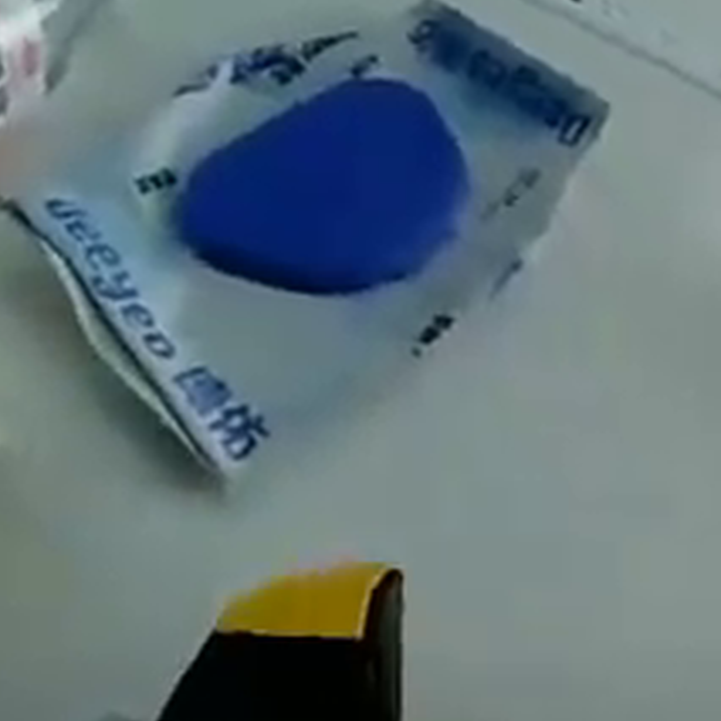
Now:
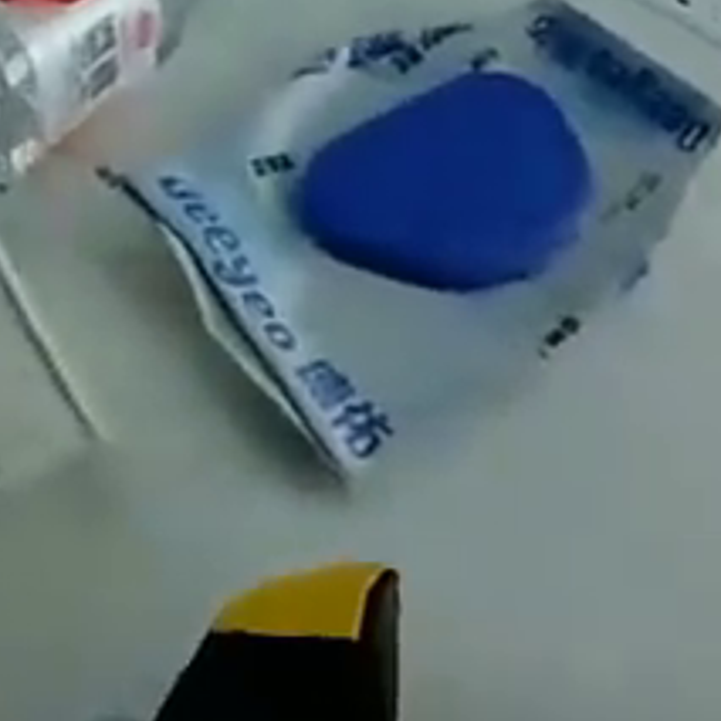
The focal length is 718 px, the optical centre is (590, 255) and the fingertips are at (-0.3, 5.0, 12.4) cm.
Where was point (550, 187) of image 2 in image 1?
[427, 189]
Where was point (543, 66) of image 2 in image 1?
[424, 69]
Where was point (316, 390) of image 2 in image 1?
[194, 396]
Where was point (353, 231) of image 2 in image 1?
[232, 242]
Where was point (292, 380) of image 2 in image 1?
[170, 388]
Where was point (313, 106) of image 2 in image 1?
[194, 123]
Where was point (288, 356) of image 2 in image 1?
[166, 364]
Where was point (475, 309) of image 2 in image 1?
[350, 311]
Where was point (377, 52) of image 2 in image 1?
[258, 66]
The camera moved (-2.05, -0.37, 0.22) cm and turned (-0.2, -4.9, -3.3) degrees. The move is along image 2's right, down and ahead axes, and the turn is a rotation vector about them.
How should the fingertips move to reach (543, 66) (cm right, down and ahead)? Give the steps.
In image 1: (424, 69)
Lens distortion: too large to triangulate
Estimated depth ~ 28.5 cm
Right of the camera ~ -1.9 cm
Down from the camera ~ -7.7 cm
Offset = (right, down, depth) - fingertips = (-1.9, -7.7, 28.5) - (-0.3, 5.0, 12.4) = (-1.6, -12.7, 16.1) cm
Is that point where the fingertips would close? no
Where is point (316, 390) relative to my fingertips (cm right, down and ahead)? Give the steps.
In image 1: (194, 396)
Lens distortion: too large to triangulate
Estimated depth ~ 15.9 cm
Right of the camera ~ -6.5 cm
Down from the camera ~ 3.2 cm
Offset = (right, down, depth) - fingertips = (-6.5, 3.2, 15.9) - (-0.3, 5.0, 12.4) = (-6.2, -1.8, 3.5) cm
Is that point where the fingertips would close? no
